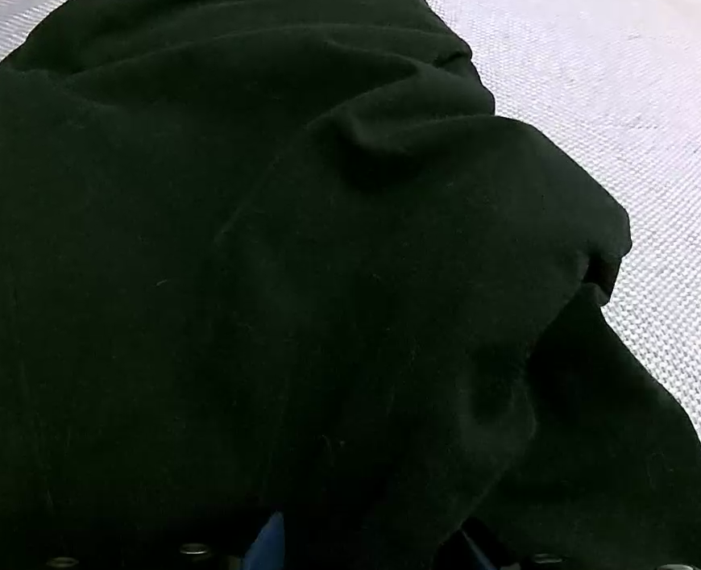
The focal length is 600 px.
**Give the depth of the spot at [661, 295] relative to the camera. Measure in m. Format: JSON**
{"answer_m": 0.226}

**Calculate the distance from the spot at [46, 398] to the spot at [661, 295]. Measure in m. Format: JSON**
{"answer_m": 0.227}

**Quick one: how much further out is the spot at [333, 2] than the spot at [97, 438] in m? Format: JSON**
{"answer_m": 0.110}

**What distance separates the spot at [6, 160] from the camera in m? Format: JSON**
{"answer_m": 0.185}

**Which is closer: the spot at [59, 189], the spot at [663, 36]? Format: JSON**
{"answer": "spot at [59, 189]"}

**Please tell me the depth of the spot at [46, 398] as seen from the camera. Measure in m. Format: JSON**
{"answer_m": 0.143}

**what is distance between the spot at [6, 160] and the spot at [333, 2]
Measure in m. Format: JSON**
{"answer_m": 0.152}

